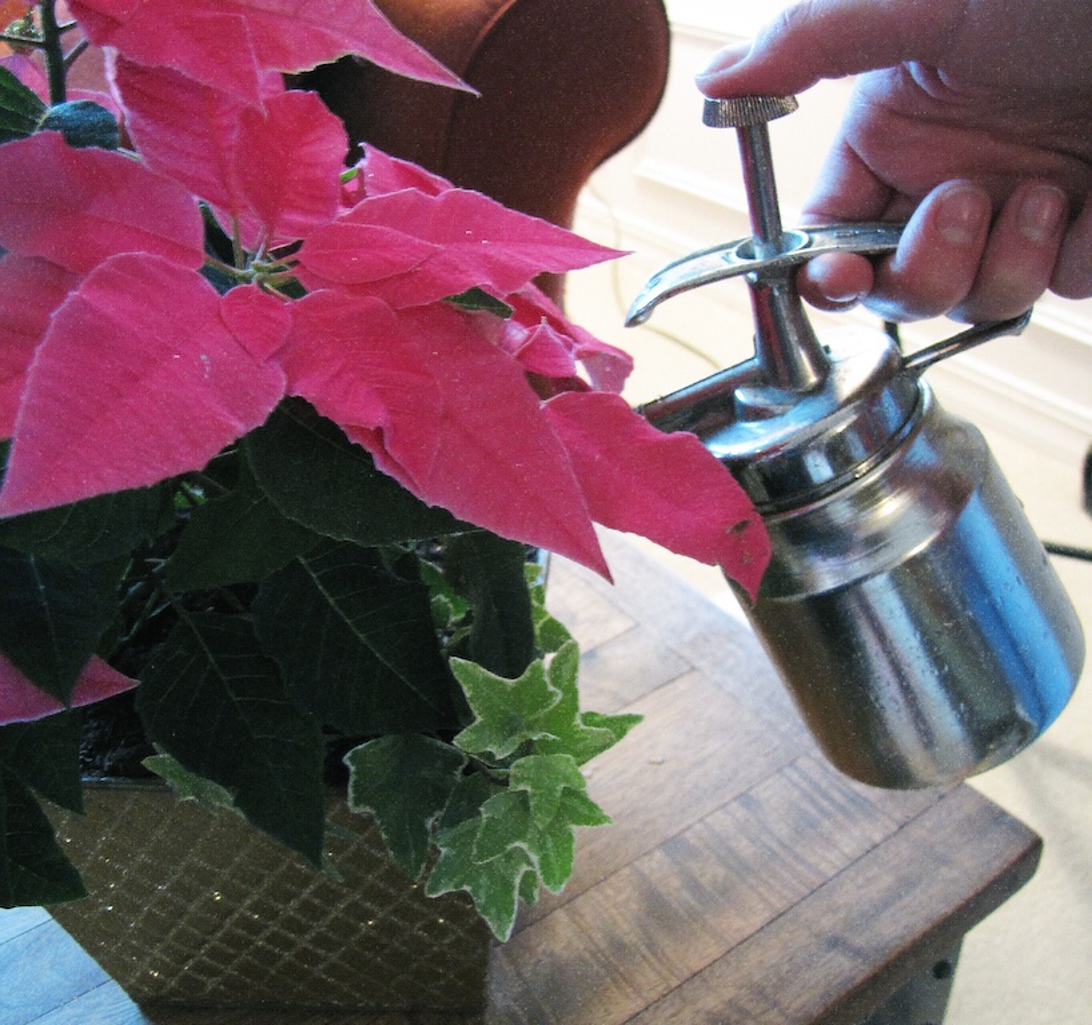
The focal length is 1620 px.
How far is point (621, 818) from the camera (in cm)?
66.5
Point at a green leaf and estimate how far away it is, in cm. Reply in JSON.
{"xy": [238, 728], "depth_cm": 46.4}
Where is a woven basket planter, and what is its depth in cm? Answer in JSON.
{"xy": [259, 913], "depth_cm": 54.6}
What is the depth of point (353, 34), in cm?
38.3
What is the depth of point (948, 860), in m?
0.636
